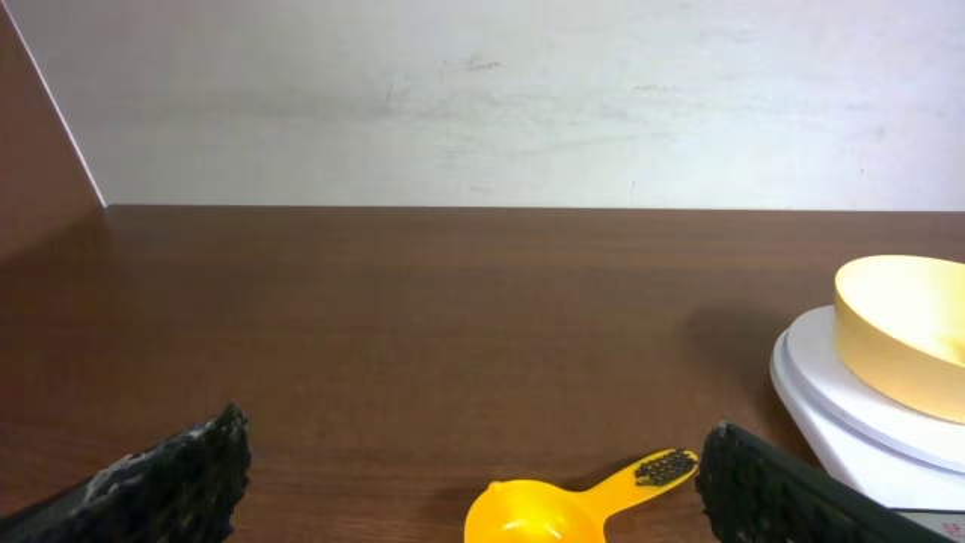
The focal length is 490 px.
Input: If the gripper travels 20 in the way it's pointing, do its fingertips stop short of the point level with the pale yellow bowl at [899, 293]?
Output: no
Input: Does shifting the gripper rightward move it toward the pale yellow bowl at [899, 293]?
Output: yes
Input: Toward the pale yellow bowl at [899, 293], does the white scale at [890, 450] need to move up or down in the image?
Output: up
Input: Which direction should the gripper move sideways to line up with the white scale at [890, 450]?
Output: right
